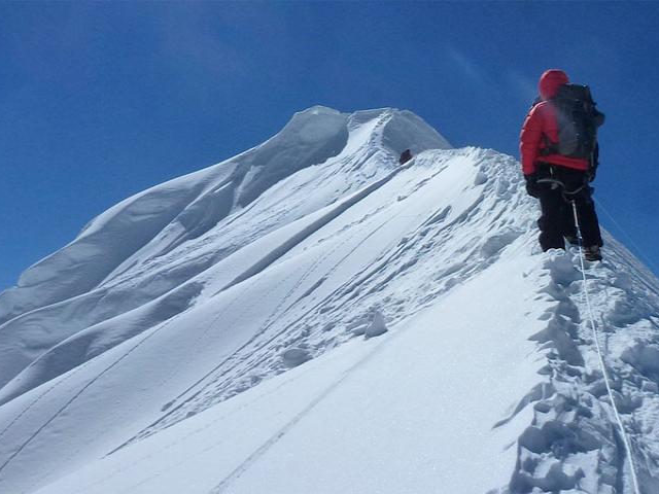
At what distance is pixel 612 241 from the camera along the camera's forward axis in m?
12.3

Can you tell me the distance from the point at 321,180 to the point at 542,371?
35.8 meters

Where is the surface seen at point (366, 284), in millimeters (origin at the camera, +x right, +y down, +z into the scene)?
(800, 818, 12861)

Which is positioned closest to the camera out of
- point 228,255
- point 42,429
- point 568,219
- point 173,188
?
point 568,219

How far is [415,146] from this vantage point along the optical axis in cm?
4641

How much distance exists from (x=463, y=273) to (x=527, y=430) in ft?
19.4

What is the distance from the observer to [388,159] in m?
36.8

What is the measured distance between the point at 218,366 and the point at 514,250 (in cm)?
691

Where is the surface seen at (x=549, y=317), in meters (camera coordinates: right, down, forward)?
(1.75, 0.56, 4.67)

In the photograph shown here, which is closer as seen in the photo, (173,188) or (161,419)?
(161,419)

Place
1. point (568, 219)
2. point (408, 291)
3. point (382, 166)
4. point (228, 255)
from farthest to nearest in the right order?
point (382, 166) → point (228, 255) → point (408, 291) → point (568, 219)

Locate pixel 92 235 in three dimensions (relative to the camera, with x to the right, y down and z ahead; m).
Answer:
(-18.68, -0.94, 46.54)

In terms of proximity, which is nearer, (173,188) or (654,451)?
(654,451)

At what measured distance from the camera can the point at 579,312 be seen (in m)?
4.99

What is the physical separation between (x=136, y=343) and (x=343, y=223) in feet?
29.9

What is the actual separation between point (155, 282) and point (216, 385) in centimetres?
1847

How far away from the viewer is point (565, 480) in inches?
116

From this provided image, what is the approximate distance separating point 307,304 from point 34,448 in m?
6.40

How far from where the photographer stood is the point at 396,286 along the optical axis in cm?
1121

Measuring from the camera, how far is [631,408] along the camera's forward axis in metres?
3.63

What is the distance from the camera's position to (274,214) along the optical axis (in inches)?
1348

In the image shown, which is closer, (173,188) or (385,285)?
(385,285)

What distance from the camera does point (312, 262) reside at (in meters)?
16.5
